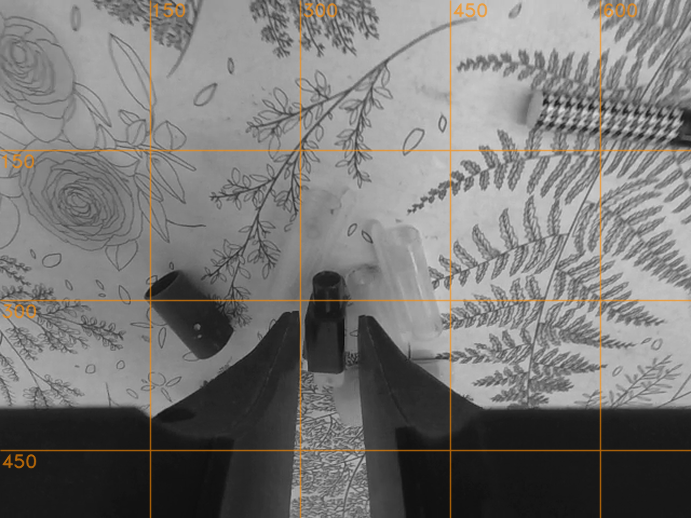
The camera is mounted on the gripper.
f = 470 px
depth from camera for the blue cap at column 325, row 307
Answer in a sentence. The blue cap at column 325, row 307 sits 0.143m from the camera.
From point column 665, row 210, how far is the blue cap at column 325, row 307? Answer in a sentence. Going straight from point column 665, row 210 to the blue cap at column 325, row 307 covers 0.105m.
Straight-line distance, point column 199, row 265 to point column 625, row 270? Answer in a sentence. Measured in 3D, the distance from point column 199, row 265 to point column 625, row 270 is 0.141m.
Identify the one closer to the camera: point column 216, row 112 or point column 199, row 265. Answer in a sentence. In the comparison between point column 216, row 112 and point column 199, row 265, the closer to the camera is point column 216, row 112.
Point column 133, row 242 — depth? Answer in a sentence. Seen from the camera, point column 133, row 242 lies at a depth of 0.158m.
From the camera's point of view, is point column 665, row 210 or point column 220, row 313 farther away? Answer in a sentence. As for point column 220, row 313 and point column 665, row 210, the farther away is point column 220, row 313.
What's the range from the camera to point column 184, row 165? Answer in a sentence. The camera is separated from point column 184, row 165 by 0.141m.
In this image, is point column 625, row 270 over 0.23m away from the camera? no
